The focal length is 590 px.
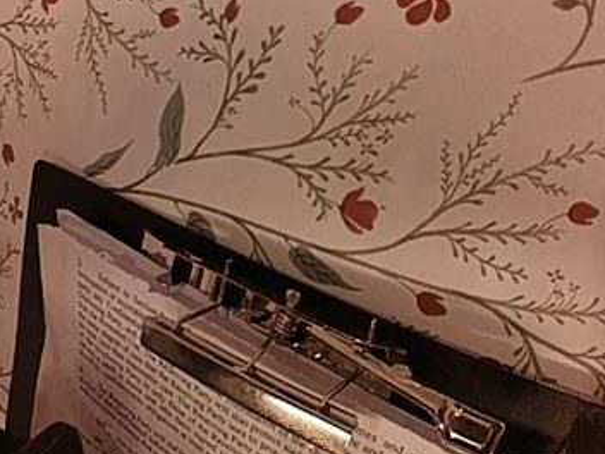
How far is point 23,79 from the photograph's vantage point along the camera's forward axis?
23.8cm

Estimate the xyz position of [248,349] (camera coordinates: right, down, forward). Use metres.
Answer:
(-0.014, 0.032, 0.151)

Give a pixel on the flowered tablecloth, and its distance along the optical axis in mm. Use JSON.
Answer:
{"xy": [540, 6], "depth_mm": 129}

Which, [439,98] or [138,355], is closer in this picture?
[439,98]

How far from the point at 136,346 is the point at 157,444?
36 millimetres

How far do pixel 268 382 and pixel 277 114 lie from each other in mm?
76

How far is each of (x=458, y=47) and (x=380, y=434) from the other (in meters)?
0.098

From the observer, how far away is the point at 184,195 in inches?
7.40

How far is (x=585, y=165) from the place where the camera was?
126 mm

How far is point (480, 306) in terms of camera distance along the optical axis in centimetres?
14.1

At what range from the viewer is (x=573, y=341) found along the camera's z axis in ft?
0.424

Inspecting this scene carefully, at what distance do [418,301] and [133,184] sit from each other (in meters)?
0.108

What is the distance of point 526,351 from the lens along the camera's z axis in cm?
13.5

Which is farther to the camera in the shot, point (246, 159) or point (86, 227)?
point (86, 227)

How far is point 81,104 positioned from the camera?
8.47 inches

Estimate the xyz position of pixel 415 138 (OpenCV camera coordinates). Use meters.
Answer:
(0.029, -0.023, 0.148)

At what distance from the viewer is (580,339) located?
12.8 cm

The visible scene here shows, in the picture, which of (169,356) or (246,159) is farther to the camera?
(246,159)
